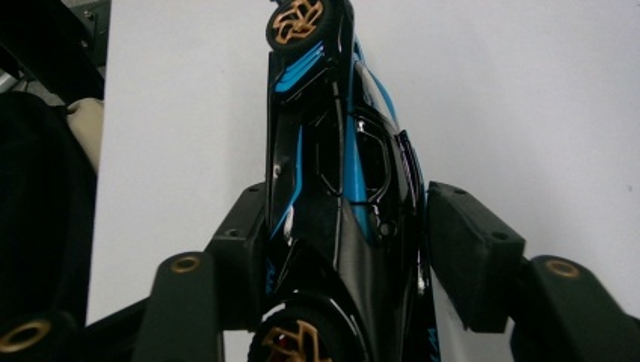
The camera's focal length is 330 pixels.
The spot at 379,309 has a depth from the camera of 2.8 inches.
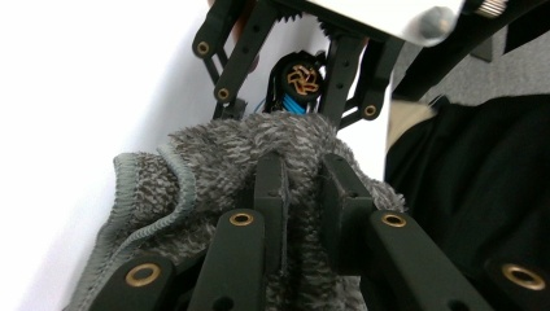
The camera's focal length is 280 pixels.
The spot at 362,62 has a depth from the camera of 5.3 inches.
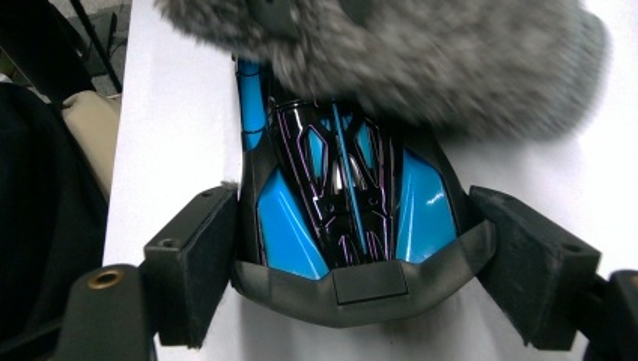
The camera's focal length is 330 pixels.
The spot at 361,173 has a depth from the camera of 3.2 inches.
